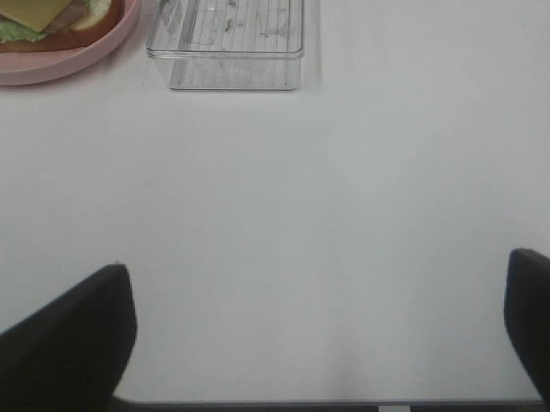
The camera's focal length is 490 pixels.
How far forward must the end effector still travel before its fingertips draw level with the plate at (21,68)?

approximately 358 mm

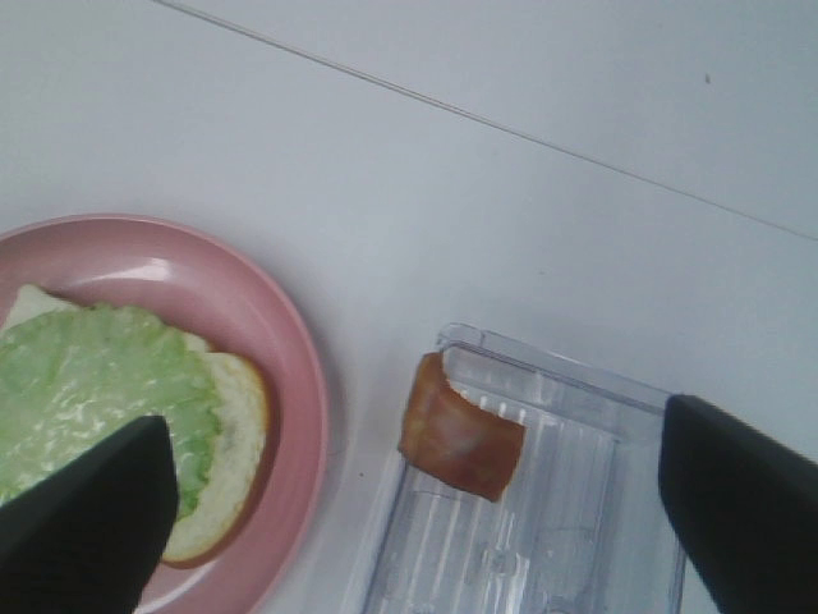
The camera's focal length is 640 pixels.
How far forward must the end effector still travel before its fingertips draw level with the plate at (157,265)?

approximately 209 mm

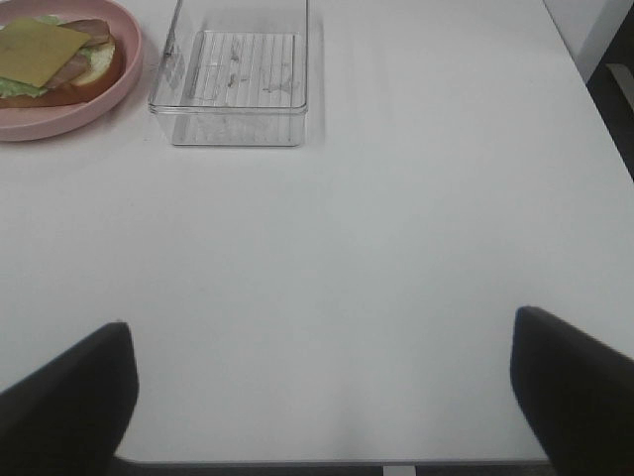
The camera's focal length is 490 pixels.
How far forward must the end effector still travel before its fingertips draw level with the plate at (32,123)?

approximately 328 mm

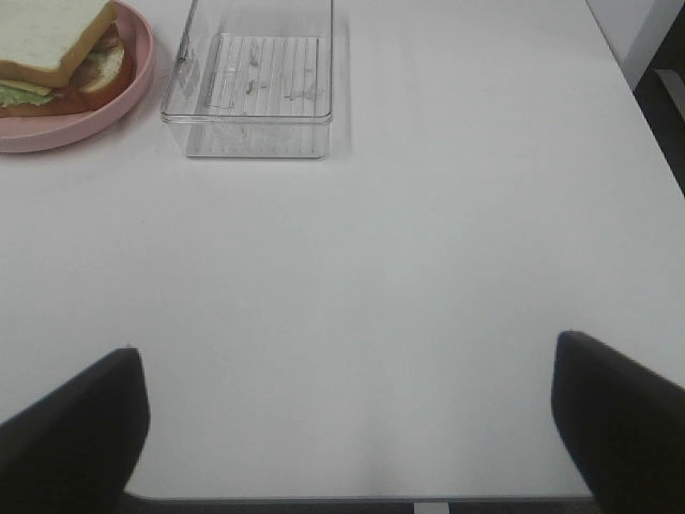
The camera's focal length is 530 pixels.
How far forward must the end effector still travel before its fingertips draw level with the plate at (41,133)?

approximately 329 mm

